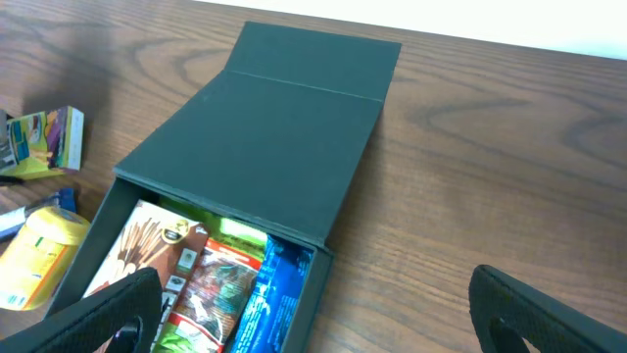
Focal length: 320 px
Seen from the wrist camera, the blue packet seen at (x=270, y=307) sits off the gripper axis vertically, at 13.5 centimetres down.
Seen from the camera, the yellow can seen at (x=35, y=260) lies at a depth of 30.4 centimetres.
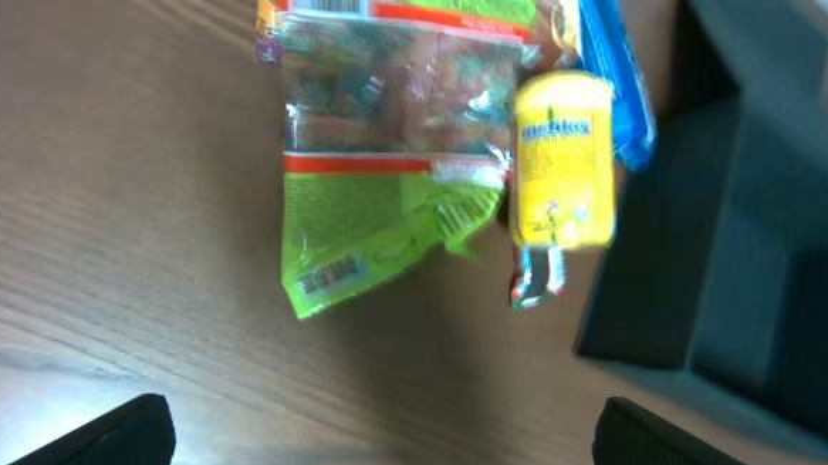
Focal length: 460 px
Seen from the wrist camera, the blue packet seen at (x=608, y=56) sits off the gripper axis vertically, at 5.8 centimetres up.
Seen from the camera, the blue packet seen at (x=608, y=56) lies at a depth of 30.2 centimetres.
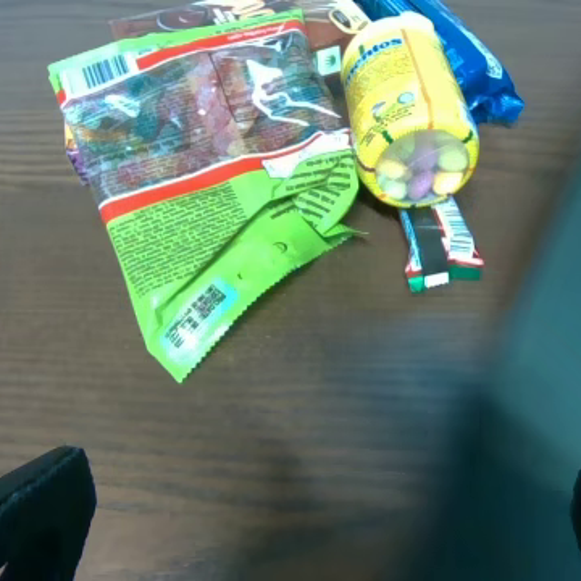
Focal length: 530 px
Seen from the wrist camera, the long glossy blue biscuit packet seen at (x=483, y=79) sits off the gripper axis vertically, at 4.8 centimetres up.
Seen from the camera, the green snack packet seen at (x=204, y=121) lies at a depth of 25.8 centimetres.
